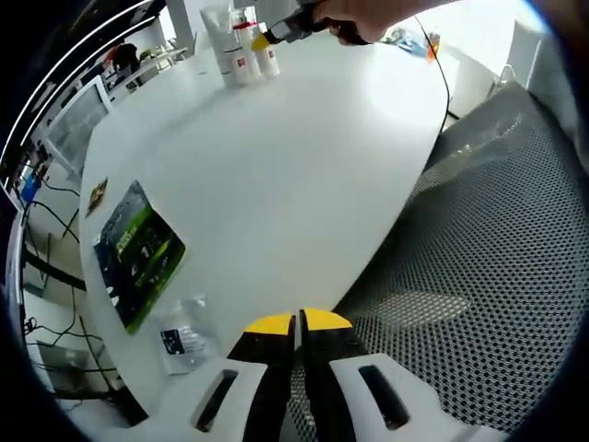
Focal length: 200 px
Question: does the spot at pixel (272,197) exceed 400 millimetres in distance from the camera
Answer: No.

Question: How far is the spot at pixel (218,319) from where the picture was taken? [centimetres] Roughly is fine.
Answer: 12 centimetres.

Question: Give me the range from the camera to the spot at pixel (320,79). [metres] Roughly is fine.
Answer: 0.29 metres.

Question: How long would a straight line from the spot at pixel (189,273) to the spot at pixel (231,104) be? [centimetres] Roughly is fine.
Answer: 26 centimetres.

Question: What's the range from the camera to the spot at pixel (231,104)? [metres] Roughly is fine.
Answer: 0.26 metres.

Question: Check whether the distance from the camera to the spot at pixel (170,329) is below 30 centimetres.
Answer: Yes.

